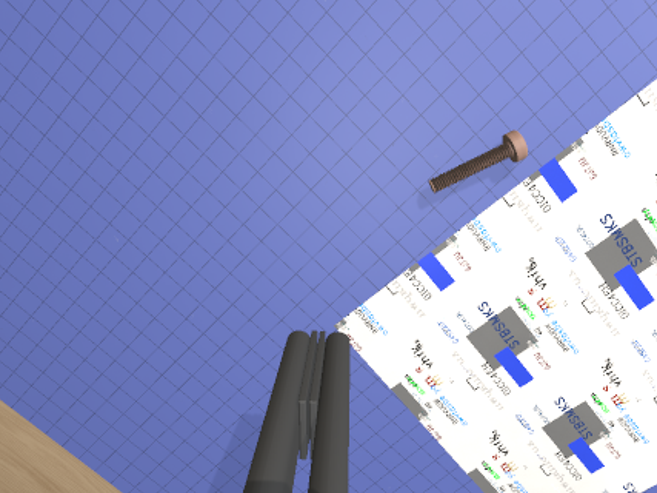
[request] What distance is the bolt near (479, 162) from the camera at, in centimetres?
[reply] 20 centimetres
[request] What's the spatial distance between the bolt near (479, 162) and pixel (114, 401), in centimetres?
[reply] 26 centimetres
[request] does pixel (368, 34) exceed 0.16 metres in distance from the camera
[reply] yes
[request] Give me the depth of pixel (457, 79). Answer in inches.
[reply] 8 inches
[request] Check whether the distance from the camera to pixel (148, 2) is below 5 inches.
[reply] no
